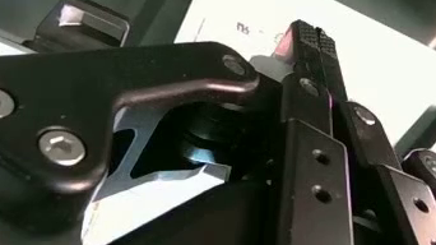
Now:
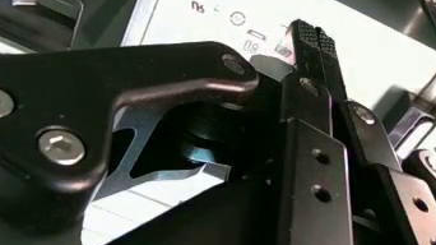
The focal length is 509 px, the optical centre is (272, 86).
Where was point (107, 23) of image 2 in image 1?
[141, 37]
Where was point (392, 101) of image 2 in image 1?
[429, 119]
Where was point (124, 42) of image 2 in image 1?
hidden
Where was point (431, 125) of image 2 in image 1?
out of view
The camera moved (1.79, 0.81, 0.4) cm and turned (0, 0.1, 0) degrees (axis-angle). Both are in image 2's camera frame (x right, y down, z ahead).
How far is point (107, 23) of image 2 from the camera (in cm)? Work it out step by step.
In image 1: (141, 37)
Lens distortion: small
Corrected for the turn = (141, 37) rotated by (0, -0.1, 0) degrees = (140, 37)
Parallax in x = 140 − 107 = 33 px
Pixels from centre = 140 − 272 = -132 px
Depth = (focal length × move right − pixels from centre × move ahead) ÷ parallax = (509 × 1.79 − (-132) × 0.4) ÷ 33 = (911.11 − (-52.8)) ÷ 33 = 963.91 ÷ 33 = 29.2 cm
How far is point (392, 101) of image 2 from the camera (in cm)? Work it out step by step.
In image 1: (429, 119)
Lens distortion: small
Corrected for the turn = (429, 119) rotated by (0, -0.1, 0) degrees = (428, 119)
Parallax in x = 428 − 392 = 36 px
Pixels from centre = 428 − 272 = 156 px
Depth = (focal length × move right − pixels from centre × move ahead) ÷ parallax = (509 × 1.79 − 156 × 0.4) ÷ 36 = (911.11 − 62.4) ÷ 36 = 848.71 ÷ 36 = 23.6 cm
